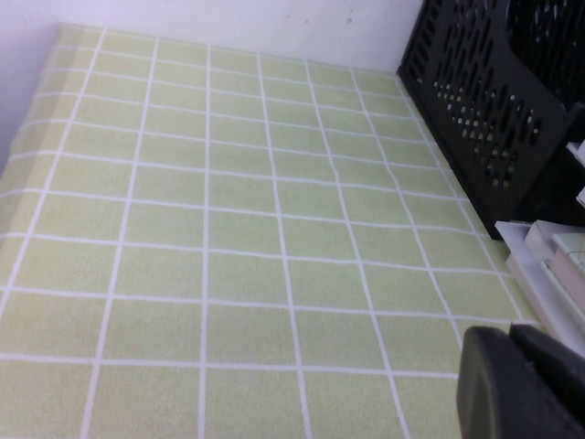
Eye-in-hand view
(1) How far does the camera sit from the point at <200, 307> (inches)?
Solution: About 12.1 in from the camera.
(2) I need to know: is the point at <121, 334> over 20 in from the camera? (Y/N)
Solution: N
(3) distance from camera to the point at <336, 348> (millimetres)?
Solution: It's roughly 305 mm from the lens.
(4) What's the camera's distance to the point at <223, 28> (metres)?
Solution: Depth: 0.581 m.
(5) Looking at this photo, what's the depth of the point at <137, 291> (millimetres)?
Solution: I'd say 306 mm.
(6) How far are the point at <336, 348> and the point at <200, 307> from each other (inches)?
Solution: 3.1 in or so.
